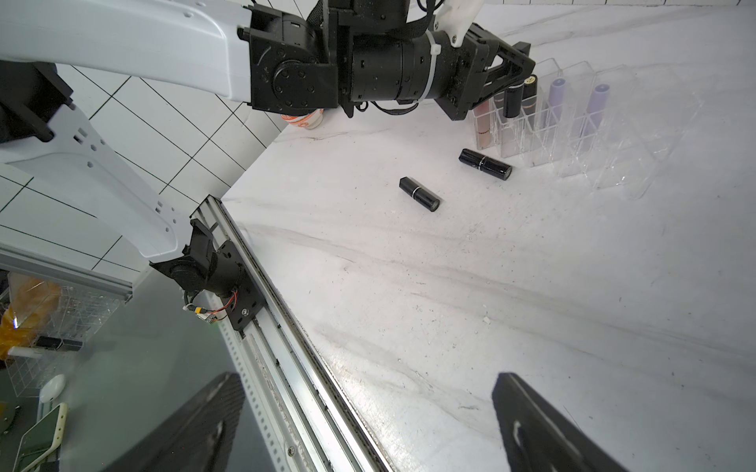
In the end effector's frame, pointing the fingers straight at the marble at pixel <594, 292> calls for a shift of 24.3 cm right and 9.0 cm down.
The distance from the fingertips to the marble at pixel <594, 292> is 30.9 cm.
